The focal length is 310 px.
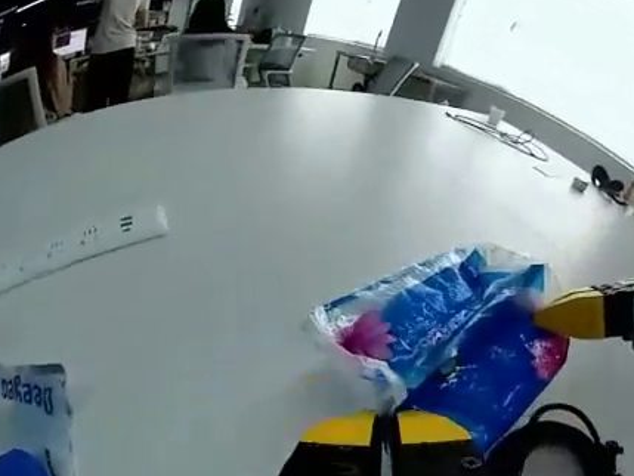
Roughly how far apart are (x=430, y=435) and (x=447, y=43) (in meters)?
2.780

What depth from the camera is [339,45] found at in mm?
3109

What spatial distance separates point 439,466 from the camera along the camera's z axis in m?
0.058

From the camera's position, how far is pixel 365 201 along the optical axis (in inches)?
14.11

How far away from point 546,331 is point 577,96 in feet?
7.000

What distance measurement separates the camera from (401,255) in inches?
11.26

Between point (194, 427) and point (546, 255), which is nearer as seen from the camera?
point (194, 427)

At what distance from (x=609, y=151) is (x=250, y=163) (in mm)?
2033

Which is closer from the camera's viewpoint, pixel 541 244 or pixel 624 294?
pixel 624 294

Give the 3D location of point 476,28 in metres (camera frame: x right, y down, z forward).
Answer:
(1.112, -1.707, 1.815)

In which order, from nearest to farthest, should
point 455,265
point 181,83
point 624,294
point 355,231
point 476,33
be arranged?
point 624,294
point 455,265
point 355,231
point 181,83
point 476,33

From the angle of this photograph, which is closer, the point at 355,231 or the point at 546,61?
the point at 355,231

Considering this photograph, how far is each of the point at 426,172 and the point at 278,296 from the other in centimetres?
35.1

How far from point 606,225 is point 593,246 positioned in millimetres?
257

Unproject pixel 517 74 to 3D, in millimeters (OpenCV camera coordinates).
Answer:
(1322, -1225, 1654)

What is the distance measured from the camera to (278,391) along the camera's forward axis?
0.166 metres

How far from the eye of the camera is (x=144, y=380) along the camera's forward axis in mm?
156

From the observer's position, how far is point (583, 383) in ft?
0.572

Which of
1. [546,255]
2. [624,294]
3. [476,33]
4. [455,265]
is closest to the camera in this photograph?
[624,294]

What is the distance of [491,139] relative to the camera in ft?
2.815

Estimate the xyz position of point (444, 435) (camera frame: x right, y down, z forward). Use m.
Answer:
(0.035, 0.057, 0.072)

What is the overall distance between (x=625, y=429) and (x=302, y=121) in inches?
26.36

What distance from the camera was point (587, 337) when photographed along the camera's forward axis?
119 mm
